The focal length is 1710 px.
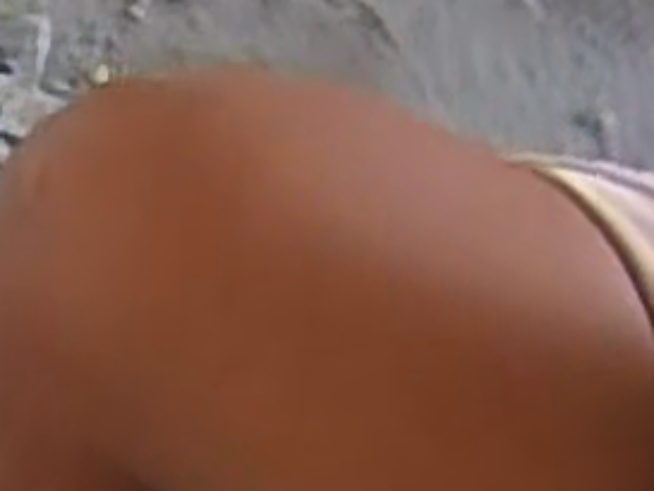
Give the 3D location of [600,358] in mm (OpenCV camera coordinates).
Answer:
(66, 27, 421)

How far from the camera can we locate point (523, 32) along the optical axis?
103.4 centimetres

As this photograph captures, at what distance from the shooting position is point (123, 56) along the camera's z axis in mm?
1002

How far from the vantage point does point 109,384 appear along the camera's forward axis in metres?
0.416

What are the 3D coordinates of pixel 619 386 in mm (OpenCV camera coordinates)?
(71, 35, 422)

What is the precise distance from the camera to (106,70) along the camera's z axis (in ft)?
3.279

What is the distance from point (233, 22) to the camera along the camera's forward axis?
3.361 feet

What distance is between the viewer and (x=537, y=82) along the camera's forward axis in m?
1.024

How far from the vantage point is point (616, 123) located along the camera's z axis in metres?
0.988

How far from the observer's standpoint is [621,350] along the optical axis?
42.1 cm

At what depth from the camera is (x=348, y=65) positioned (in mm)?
1030
